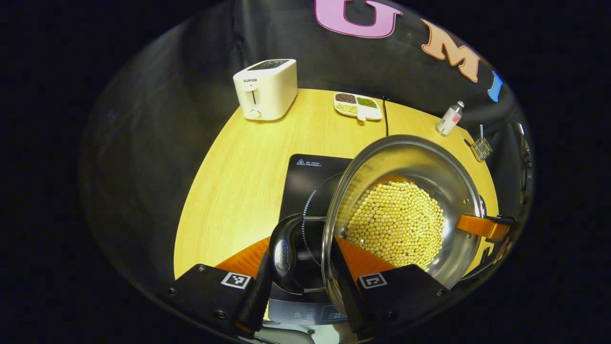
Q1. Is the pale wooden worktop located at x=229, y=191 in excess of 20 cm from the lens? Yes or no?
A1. yes

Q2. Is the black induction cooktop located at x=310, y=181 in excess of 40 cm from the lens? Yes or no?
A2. no

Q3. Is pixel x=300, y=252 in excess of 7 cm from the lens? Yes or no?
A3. yes

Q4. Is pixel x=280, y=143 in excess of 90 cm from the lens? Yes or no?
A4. no

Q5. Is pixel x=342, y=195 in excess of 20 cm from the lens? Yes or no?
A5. no

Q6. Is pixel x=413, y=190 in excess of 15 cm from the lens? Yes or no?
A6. yes

